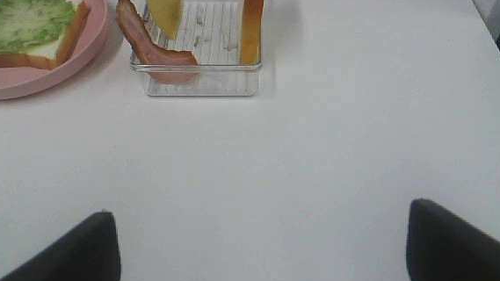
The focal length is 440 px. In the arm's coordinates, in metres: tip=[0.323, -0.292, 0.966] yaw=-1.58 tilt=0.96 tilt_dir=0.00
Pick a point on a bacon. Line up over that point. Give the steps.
Bacon: pixel (148, 52)
Spot straight below the gripper: below the image
Gap right in the image ≈ -0.106 m
Gap up in the image ≈ 0.271 m
Image right, in the arm's axes = (cos(yaw), sin(yaw)) = (cos(-1.58), sin(-1.58)) = (-0.009, -1.000)
Image up, in the arm's axes = (-sin(yaw), cos(yaw)) = (1.000, -0.009)
Move = gap right × image right + gap up × image up = -0.106 × (-0.009, -1.000) + 0.271 × (1.000, -0.009) = (0.272, 0.104) m
Target = tip + move = (0.323, -0.292) + (0.272, 0.104) = (0.595, -0.188) m
Length of the move = √(0.272² + 0.104²) = 0.291 m
Lined up to begin with (within 0.02 m)? 0.291 ≥ 0.02, so no
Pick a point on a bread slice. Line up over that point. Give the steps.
Bread slice: pixel (47, 56)
Spot straight below the gripper: below the image
Gap right in the image ≈ -0.223 m
Gap up in the image ≈ 0.288 m
Image right, in the arm's axes = (cos(yaw), sin(yaw)) = (cos(-1.58), sin(-1.58)) = (-0.009, -1.000)
Image up, in the arm's axes = (-sin(yaw), cos(yaw)) = (1.000, -0.009)
Move = gap right × image right + gap up × image up = -0.223 × (-0.009, -1.000) + 0.288 × (1.000, -0.009) = (0.290, 0.220) m
Target = tip + move = (0.323, -0.292) + (0.290, 0.220) = (0.613, -0.072) m
Length of the move = √(0.290² + 0.220²) = 0.364 m
Lined up to begin with (within 0.02 m)? 0.364 ≥ 0.02, so no
